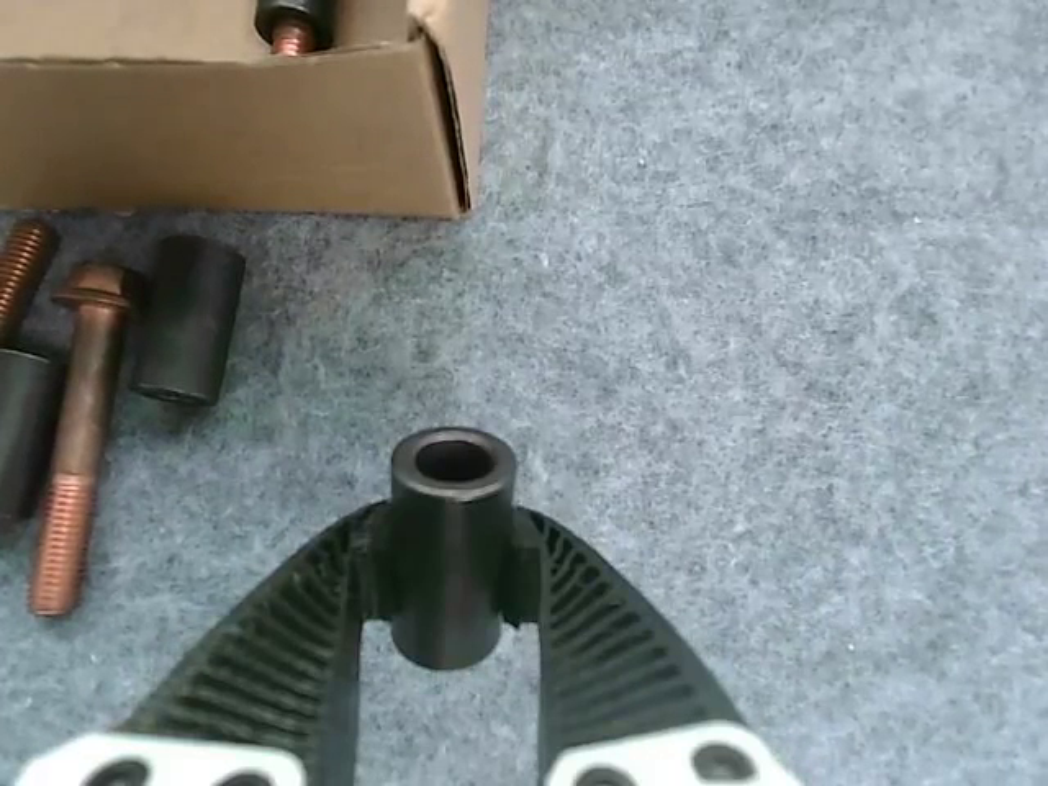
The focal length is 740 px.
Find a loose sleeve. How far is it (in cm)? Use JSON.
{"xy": [189, 320], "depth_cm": 16.4}
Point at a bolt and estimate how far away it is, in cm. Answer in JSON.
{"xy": [82, 433], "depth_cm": 16.2}
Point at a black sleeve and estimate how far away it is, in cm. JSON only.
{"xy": [451, 493], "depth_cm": 10.6}
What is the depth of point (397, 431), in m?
0.17
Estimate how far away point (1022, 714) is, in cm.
15.6
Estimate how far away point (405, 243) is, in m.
0.18
